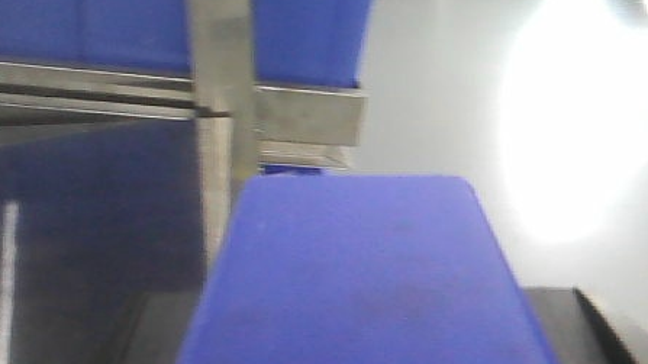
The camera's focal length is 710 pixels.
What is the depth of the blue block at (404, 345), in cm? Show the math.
True span ≈ 4.0 cm
Edges: (183, 345), (548, 345)
Span in pixels = 548 − 183 = 365 px
Depth = focal length × true span ÷ span in pixels = 710 × 4.0 ÷ 365 = 7.8 cm
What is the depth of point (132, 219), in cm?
54.9
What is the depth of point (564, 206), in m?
1.969
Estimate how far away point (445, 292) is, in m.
0.090
